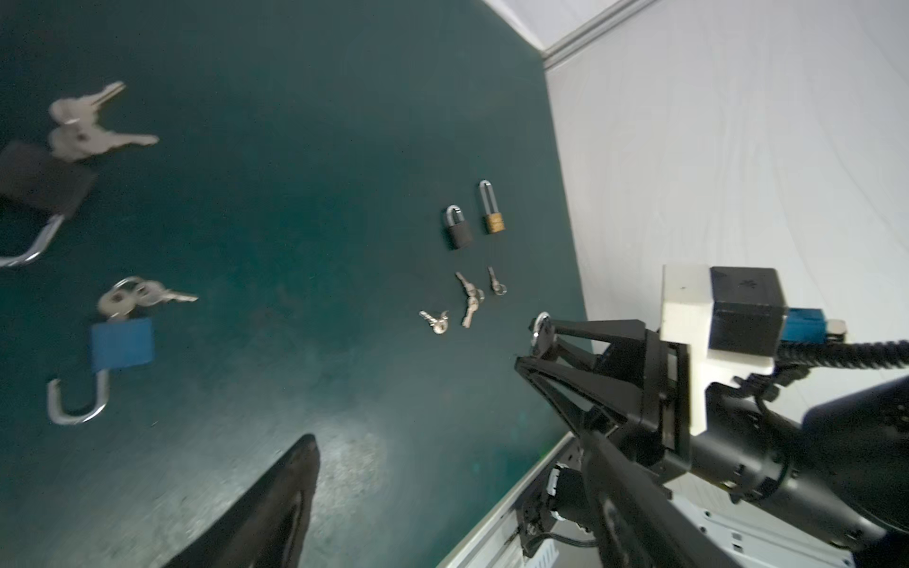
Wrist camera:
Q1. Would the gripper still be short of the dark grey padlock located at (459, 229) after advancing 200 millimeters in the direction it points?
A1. Yes.

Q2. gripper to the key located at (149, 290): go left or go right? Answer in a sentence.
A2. To reach the key located at (149, 290), the hand has to go left.

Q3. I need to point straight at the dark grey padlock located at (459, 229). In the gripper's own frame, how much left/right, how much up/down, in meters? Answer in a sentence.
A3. To line the gripper up with the dark grey padlock located at (459, 229) in its own frame, it should move 0.018 meters to the right and 0.047 meters down.

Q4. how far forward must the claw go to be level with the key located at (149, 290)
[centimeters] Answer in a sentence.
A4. The approach depth from the fingertips to the key located at (149, 290) is about 11.1 centimeters.

